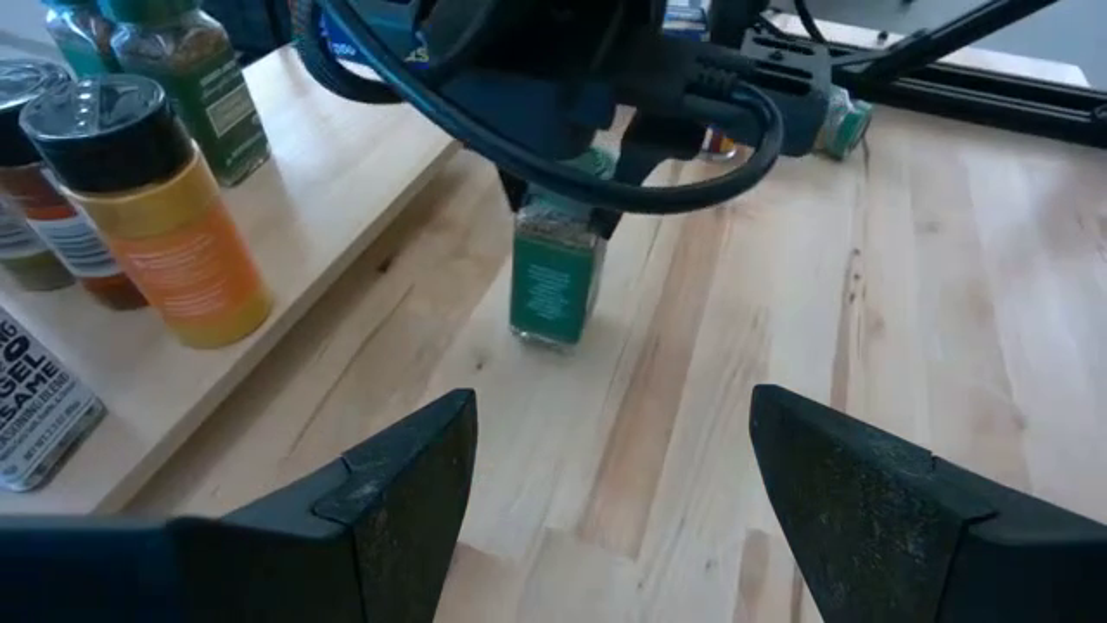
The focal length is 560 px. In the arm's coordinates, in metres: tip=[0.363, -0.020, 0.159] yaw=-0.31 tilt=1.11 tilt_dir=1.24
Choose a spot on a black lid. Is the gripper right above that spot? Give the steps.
Black lid: at (101, 127)
Spot straight below the gripper: below the image
Error right in the image ≈ -0.161 m
Error up in the image ≈ 0.109 m
Image right, in the arm's axes = (cos(yaw), sin(yaw)) = (cos(-0.31), sin(-0.31)) = (0.952, -0.305)
Image up, in the arm's axes = (-sin(yaw), cos(yaw)) = (0.305, 0.952)
Move = error right × image right + error up × image up = -0.161 × (0.952, -0.305) + 0.109 × (0.305, 0.952) = (-0.120, 0.153) m
Goal = tip + move = (0.363, -0.020) + (-0.120, 0.153) = (0.243, 0.133) m
Length of the move = √((-0.120)² + 0.153²) = 0.194 m
Lined up (within 0.02 m)? 0.194 ≥ 0.02, so no
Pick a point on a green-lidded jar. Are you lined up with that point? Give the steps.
Green-lidded jar: at (559, 236)
Spot straight below the gripper: below the image
Error right in the image ≈ -0.006 m
Error up in the image ≈ 0.147 m
Image right, in the arm's axes = (cos(yaw), sin(yaw)) = (cos(-0.31), sin(-0.31)) = (0.952, -0.305)
Image up, in the arm's axes = (-sin(yaw), cos(yaw)) = (0.305, 0.952)
Move = error right × image right + error up × image up = -0.006 × (0.952, -0.305) + 0.147 × (0.305, 0.952) = (0.039, 0.142) m
Goal = tip + move = (0.363, -0.020) + (0.039, 0.142) = (0.402, 0.122) m
Length of the move = √(0.039² + 0.142²) = 0.147 m
Lined up (within 0.02 m)? 0.147 ≥ 0.02, so no
